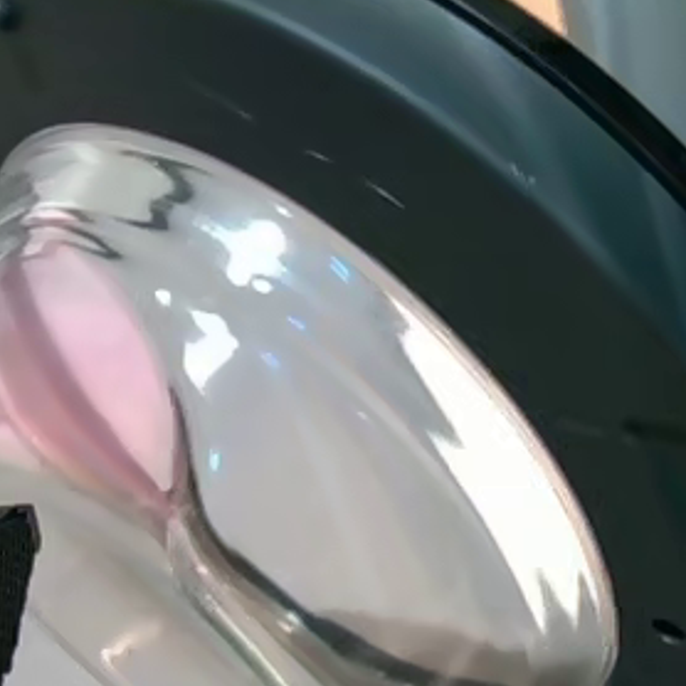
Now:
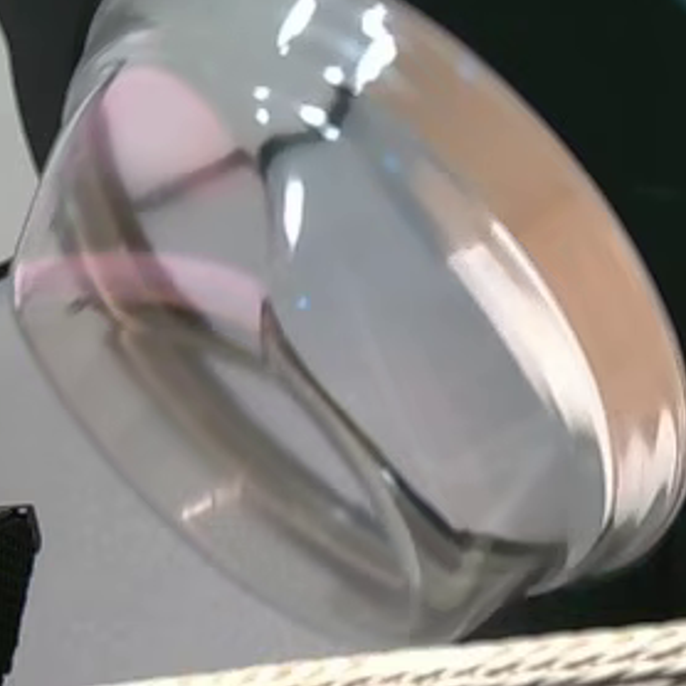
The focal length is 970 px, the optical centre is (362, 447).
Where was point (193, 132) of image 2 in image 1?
[105, 307]
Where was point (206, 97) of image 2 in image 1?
[117, 276]
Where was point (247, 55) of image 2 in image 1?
[160, 241]
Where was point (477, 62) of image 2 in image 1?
[397, 286]
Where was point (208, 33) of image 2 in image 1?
[118, 220]
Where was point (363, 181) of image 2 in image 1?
[281, 388]
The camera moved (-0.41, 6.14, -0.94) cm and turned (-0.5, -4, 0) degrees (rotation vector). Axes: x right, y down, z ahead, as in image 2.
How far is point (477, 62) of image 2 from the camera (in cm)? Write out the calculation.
In image 1: (397, 286)
Lens distortion: small
Corrected for the turn = (397, 286) rotated by (0.5, 4, 0) degrees = (465, 276)
Parallax in y = 276 - 62 = 214 px
Pixels from centre = 276 - 447 = -171 px
Depth = (focal length * move down - pixels from centre * move ahead) / parallax = (970 * 6.14 - (-171) * (-0.94)) / 214 = (5955.8 - 160.74) / 214 = 5795.06 / 214 = 27.1 cm
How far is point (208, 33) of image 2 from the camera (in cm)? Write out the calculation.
In image 1: (118, 220)
Lens distortion: small
Corrected for the turn = (118, 220) rotated by (0.5, 4, 0) degrees = (188, 215)
Parallax in y = 215 - 33 = 182 px
Pixels from centre = 215 - 447 = -232 px
Depth = (focal length * move down - pixels from centre * move ahead) / parallax = (970 * 6.14 - (-232) * (-0.94)) / 182 = (5955.8 - 218.08) / 182 = 5737.72 / 182 = 31.5 cm
